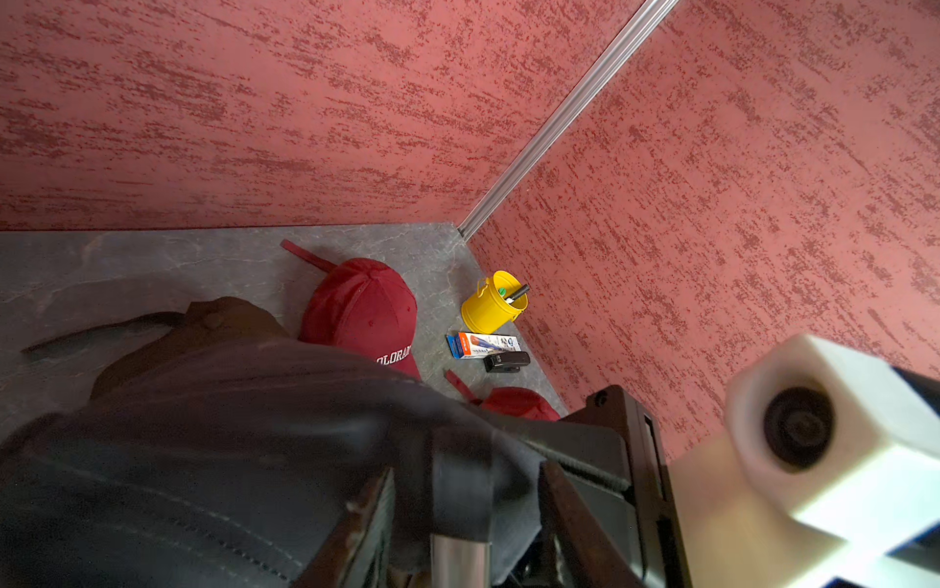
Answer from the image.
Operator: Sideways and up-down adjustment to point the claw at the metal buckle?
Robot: 0.1 cm to the left; 1.5 cm down
